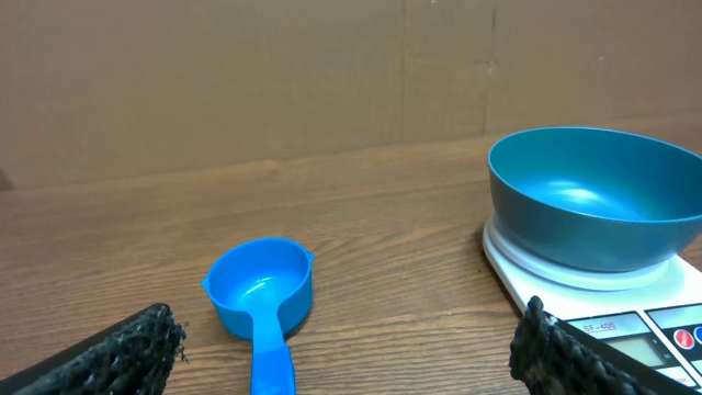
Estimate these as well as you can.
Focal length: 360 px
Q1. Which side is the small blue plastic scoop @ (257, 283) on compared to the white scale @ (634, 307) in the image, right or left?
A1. left

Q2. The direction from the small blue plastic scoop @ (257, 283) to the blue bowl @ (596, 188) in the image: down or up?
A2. up

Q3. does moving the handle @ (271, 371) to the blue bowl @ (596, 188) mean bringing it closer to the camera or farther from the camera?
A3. farther

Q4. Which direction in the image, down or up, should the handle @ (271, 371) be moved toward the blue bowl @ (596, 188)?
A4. up

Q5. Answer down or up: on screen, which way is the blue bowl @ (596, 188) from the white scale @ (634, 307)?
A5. up

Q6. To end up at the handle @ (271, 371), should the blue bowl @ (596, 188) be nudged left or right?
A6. left

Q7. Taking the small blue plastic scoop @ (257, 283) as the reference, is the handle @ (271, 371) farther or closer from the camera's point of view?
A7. closer

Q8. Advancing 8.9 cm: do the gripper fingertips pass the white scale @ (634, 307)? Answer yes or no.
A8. no

